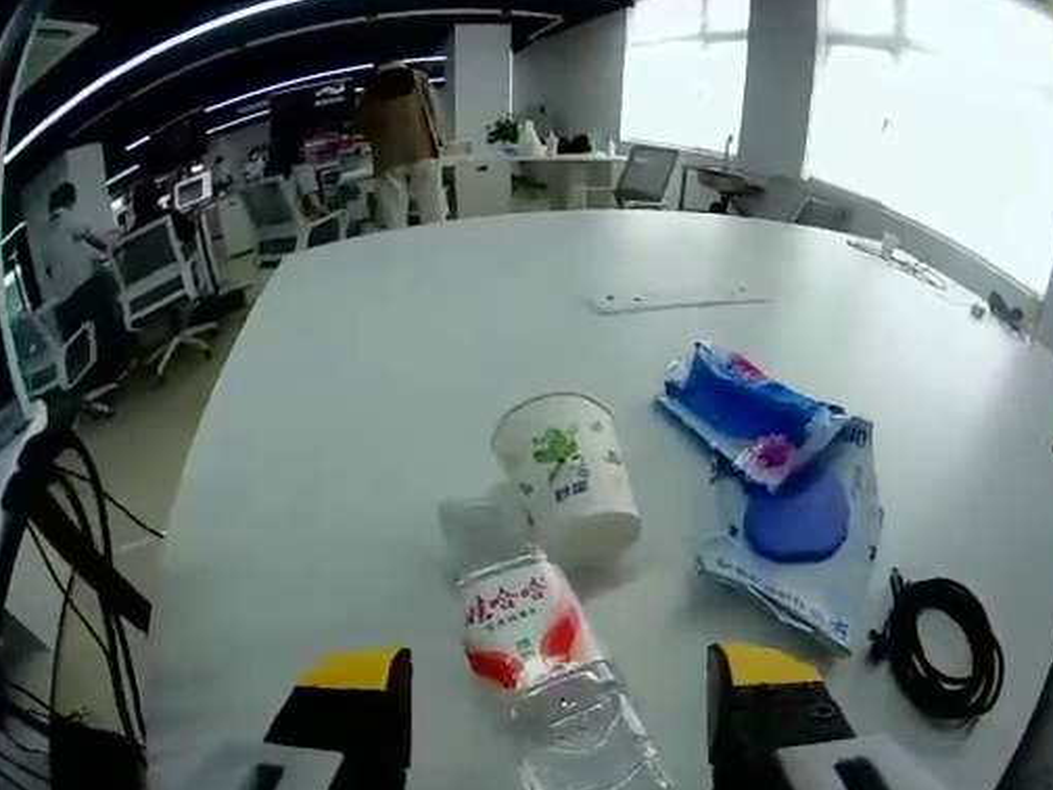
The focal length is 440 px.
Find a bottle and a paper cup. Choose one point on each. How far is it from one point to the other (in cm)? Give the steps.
Bottle: at (573, 707), depth ≈ 13.3 cm
Paper cup: at (554, 442), depth ≈ 22.4 cm
Gap in the image plane ≈ 9.3 cm
Depth gap = 22.4 - 13.3 = 9.1 cm
Distance = √(gap in the image plane² + depth gap²) = √(9.3² + 9.1²) = 13.0 cm
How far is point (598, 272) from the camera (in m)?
0.59
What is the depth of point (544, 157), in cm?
269.5
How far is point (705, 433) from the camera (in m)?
0.30
